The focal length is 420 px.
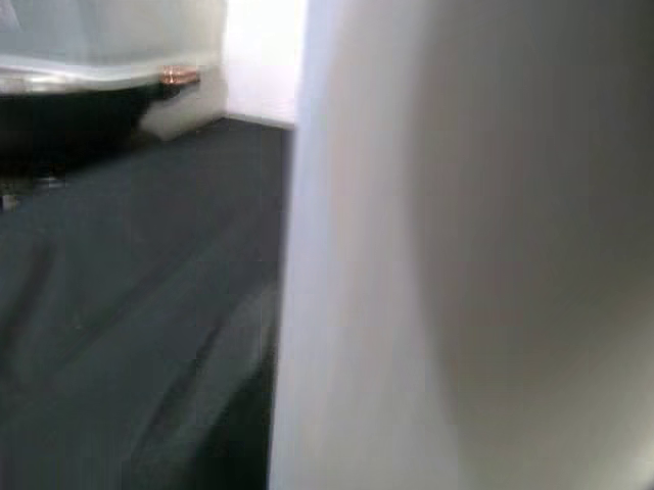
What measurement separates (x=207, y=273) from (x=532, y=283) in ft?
0.72

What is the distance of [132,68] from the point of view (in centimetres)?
49.2

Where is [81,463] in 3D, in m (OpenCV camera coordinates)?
(-0.101, 0.091, 0.171)

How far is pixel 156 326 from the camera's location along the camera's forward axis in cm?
23.6

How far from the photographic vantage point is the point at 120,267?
27.4 cm

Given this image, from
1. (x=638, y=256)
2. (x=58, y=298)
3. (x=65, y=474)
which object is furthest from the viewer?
(x=58, y=298)

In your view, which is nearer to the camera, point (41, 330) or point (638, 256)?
point (638, 256)

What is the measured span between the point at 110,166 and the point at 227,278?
0.653 ft

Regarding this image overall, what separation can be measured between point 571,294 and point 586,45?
0.192 feet

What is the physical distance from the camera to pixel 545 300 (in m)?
0.10

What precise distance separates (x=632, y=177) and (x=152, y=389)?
0.21 metres

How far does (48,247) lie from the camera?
0.924 feet

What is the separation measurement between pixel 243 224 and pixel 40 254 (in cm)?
13.9

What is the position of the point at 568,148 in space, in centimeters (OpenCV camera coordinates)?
(5.8, -2.3, 10.0)

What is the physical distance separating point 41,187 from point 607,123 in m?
0.40

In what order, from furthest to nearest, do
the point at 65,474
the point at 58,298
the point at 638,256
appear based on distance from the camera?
1. the point at 58,298
2. the point at 65,474
3. the point at 638,256

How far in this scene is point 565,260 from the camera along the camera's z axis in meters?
0.10

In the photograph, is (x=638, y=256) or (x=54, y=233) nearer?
(x=638, y=256)

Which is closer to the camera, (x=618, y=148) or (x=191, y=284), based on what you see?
(x=618, y=148)

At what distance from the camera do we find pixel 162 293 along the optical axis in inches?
10.17

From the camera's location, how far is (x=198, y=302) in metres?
0.26

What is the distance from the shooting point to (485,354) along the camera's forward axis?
0.12 metres

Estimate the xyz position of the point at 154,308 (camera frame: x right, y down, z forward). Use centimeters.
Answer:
(-10.3, 4.0, 24.7)
